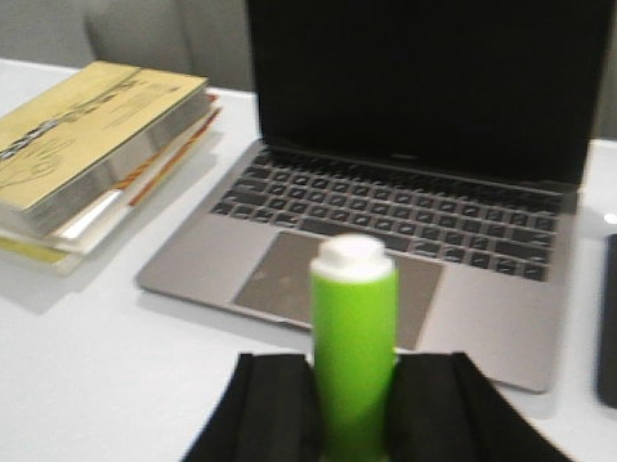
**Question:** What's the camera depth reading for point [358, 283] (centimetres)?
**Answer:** roughly 10.1 centimetres

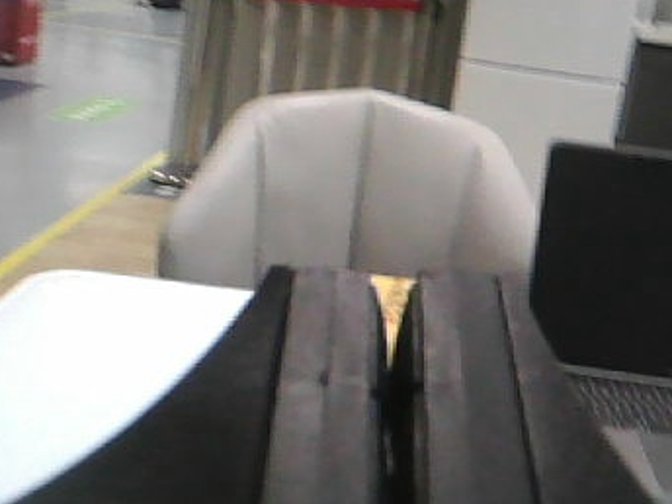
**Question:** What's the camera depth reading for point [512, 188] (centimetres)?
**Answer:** roughly 120.8 centimetres

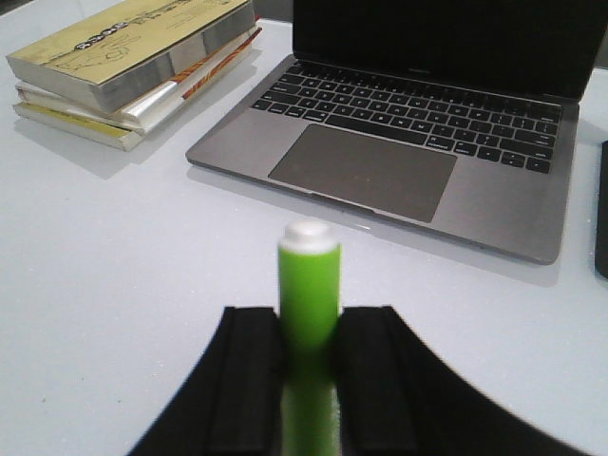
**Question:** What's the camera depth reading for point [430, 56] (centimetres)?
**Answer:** roughly 47.4 centimetres

